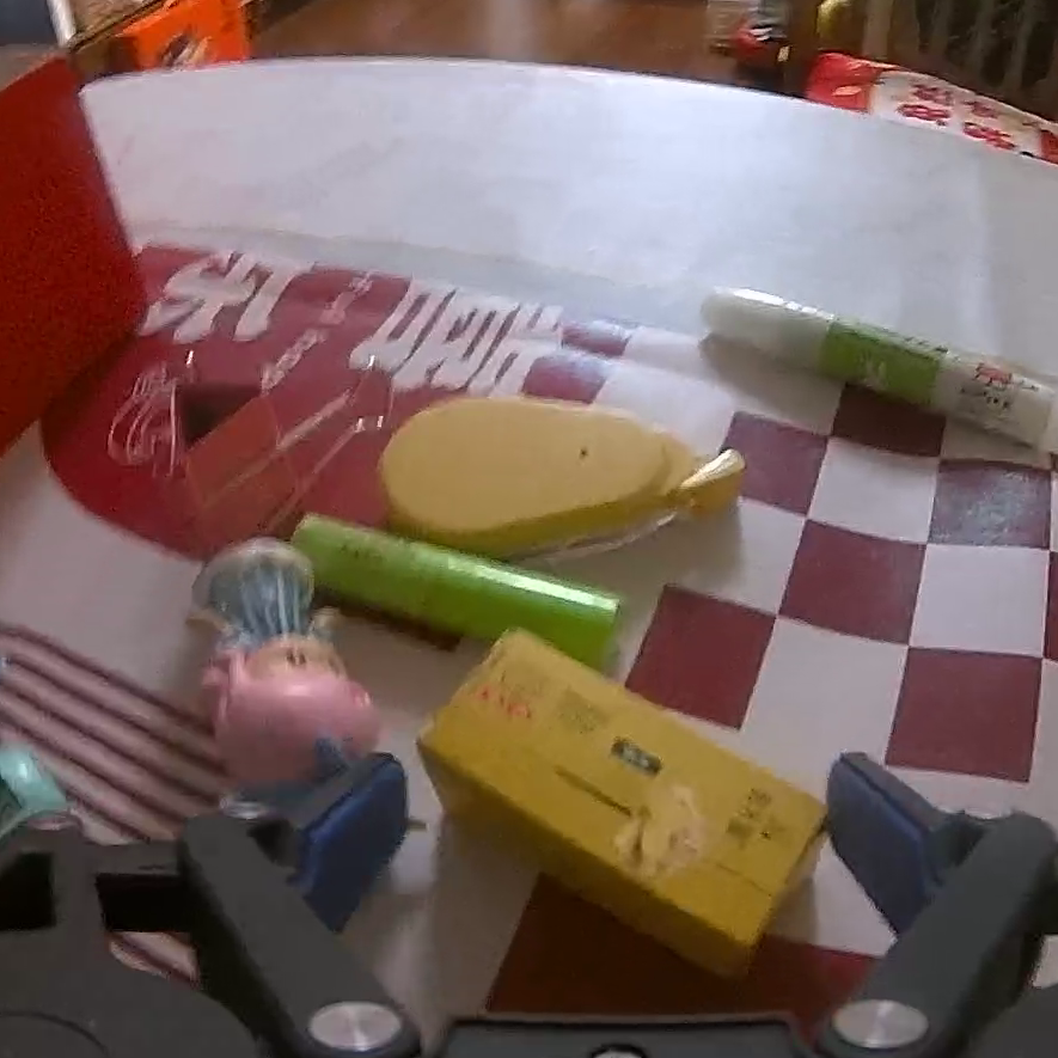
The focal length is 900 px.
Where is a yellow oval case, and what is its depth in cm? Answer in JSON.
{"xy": [490, 477], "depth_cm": 21.2}
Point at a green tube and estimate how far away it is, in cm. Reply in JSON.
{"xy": [450, 591], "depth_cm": 19.3}
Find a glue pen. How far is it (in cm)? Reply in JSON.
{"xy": [961, 385], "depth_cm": 23.1}
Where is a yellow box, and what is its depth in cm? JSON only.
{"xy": [616, 795], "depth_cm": 14.9}
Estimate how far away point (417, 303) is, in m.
0.280
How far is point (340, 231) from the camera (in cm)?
31.3
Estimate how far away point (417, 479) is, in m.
0.211
